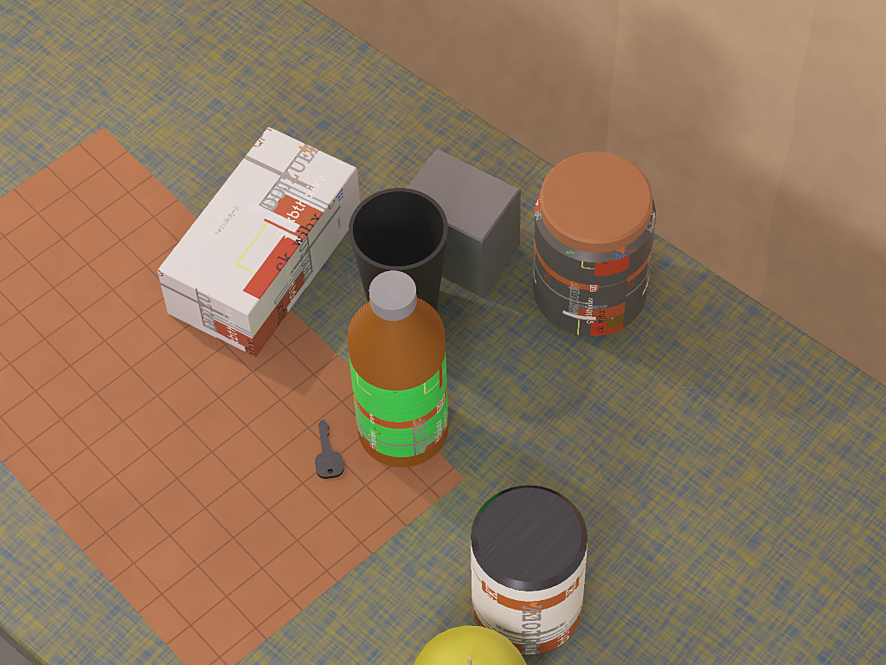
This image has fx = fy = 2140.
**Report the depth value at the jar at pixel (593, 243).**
1.45 metres

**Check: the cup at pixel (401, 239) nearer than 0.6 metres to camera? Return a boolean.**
false

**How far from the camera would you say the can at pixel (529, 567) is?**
1.34 metres

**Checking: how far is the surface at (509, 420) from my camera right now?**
1.52 metres

